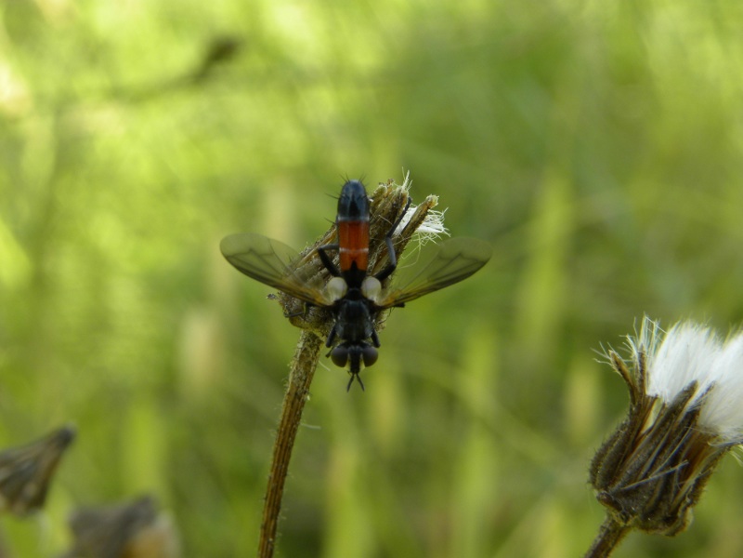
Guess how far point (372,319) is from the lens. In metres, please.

Around 0.088 metres.

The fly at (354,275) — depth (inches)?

Depth: 3.3 inches.

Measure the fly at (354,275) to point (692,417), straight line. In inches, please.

About 0.8 inches, straight-line.

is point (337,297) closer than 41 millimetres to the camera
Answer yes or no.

No.

